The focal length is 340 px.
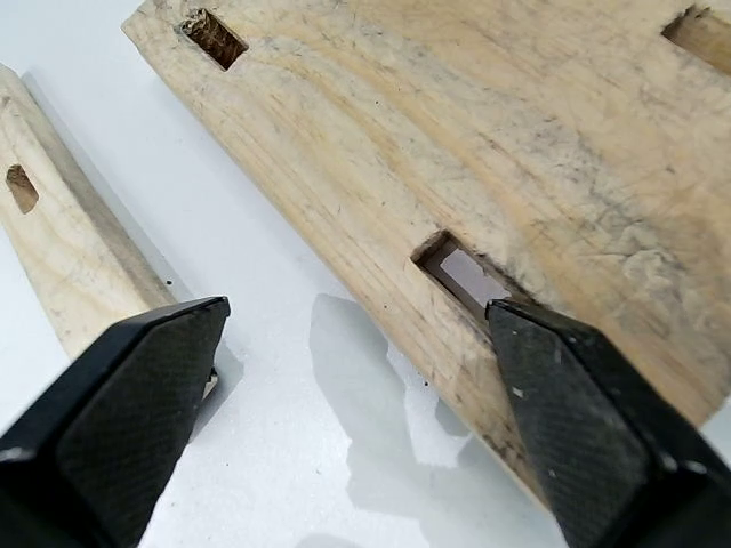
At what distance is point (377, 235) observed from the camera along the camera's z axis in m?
0.105

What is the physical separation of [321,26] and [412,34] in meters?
0.034

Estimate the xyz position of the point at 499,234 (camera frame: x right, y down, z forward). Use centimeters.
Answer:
(3.7, -1.6, 9.5)

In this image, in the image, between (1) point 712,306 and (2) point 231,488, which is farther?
(2) point 231,488

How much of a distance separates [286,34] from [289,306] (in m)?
0.098

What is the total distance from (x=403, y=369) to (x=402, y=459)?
2.9 cm

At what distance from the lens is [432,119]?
0.106 meters

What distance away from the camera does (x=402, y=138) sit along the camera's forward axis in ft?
0.352

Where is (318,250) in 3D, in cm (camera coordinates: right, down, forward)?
(-1.6, -1.3, 10.9)

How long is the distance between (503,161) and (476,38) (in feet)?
0.146

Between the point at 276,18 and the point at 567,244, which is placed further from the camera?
the point at 276,18

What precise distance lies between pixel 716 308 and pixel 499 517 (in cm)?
8.1

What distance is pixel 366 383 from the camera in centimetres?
12.1

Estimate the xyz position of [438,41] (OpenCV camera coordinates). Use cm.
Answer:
(2.3, -8.1, 11.2)

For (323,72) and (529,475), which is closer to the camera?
(529,475)

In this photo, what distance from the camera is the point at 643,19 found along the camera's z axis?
0.339ft

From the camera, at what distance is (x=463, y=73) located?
10.8 cm

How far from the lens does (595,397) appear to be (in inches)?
2.23

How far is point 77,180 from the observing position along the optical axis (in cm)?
15.4

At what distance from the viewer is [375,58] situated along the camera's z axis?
4.53 inches

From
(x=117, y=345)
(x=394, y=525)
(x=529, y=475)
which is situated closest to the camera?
(x=117, y=345)

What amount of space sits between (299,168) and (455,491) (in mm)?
116

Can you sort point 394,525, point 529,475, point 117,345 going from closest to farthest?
point 117,345 → point 529,475 → point 394,525
